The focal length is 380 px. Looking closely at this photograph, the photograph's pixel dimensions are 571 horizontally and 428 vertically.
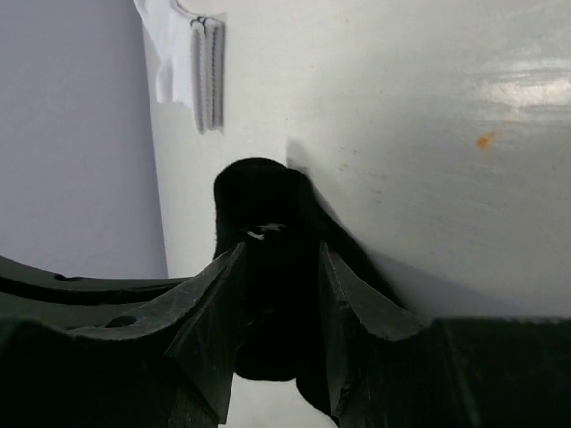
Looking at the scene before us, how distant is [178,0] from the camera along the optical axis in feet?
1.114

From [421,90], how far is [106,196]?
0.640 metres

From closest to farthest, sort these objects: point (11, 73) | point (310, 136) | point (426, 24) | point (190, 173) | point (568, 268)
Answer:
point (568, 268) → point (426, 24) → point (310, 136) → point (190, 173) → point (11, 73)

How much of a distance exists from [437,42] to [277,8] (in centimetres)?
10.2

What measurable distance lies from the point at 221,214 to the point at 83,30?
0.571 meters

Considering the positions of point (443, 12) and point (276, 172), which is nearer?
point (443, 12)

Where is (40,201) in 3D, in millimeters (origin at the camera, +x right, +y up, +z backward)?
(-389, 19, -607)

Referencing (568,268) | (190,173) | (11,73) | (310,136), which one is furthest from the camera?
(11,73)

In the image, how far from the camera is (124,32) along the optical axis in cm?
59.8

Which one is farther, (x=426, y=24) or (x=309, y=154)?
(x=309, y=154)

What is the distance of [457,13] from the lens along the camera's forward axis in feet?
0.296

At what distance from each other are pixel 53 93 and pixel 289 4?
555mm

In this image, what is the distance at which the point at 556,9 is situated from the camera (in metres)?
0.071

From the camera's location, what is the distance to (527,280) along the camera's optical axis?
8.4 centimetres

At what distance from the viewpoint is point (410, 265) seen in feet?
0.389

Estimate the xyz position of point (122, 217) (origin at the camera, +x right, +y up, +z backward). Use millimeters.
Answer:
(-283, -6, -664)

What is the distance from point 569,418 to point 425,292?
0.291 feet

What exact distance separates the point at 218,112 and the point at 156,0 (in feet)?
0.677

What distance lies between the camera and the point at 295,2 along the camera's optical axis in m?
0.159

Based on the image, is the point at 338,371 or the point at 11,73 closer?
the point at 338,371

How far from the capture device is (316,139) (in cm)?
15.9

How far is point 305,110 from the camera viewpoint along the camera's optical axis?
16.5 cm

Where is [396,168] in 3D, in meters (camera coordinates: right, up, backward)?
(0.035, 0.014, -0.118)
